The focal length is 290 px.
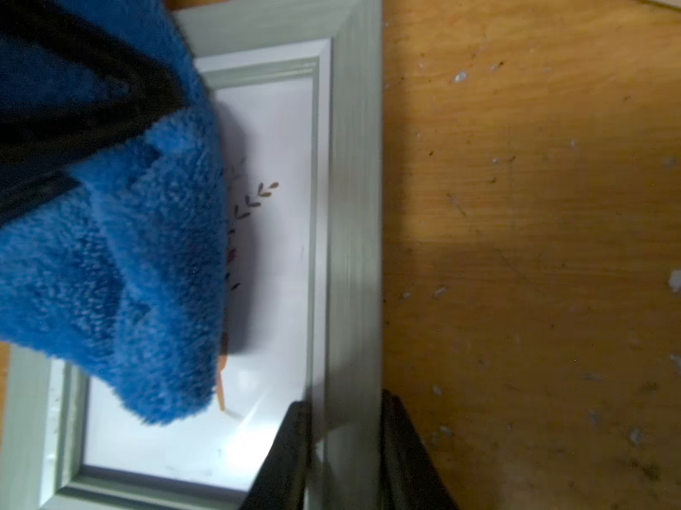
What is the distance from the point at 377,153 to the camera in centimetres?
9.5

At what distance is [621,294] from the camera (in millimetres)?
92

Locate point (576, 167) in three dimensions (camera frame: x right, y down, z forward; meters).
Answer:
(0.077, -0.027, 0.097)

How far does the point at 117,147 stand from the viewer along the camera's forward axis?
0.081m

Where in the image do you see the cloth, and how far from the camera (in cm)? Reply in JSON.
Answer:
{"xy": [106, 274], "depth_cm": 8.7}

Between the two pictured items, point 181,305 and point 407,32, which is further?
point 407,32

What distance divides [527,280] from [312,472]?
0.287 ft

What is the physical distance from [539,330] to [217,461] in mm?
117

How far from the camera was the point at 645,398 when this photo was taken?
0.290 ft

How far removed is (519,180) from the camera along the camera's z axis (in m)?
0.099

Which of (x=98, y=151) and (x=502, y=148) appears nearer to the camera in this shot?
(x=98, y=151)

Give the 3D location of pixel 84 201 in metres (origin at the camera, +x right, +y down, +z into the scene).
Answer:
(-0.078, -0.015, 0.084)

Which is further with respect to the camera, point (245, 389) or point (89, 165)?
point (245, 389)

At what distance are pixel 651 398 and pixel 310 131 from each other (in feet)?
0.435

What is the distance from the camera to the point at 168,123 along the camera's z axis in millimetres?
89

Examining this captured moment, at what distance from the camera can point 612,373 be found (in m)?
0.090

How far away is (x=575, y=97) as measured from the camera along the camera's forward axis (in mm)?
99

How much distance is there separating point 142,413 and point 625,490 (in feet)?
0.485
